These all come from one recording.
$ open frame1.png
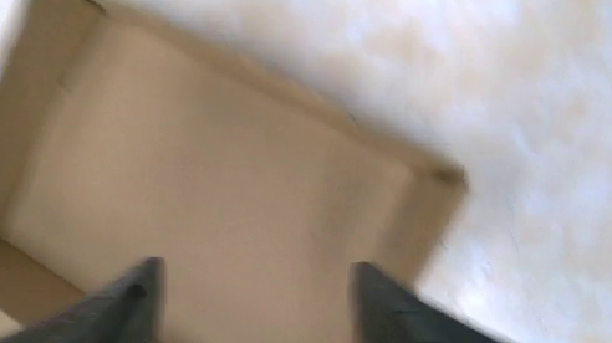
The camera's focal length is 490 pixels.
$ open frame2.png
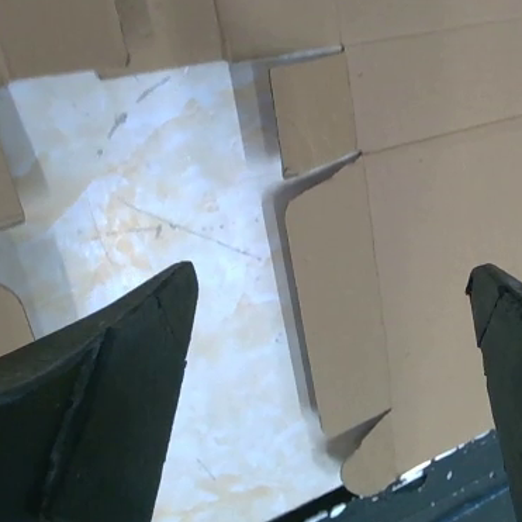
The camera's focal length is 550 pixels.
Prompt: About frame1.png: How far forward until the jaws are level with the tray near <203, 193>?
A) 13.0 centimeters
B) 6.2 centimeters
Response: A)

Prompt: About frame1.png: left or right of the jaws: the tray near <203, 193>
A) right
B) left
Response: B)

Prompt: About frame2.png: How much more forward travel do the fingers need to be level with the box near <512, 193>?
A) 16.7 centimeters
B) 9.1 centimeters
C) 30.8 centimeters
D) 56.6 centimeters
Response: A)

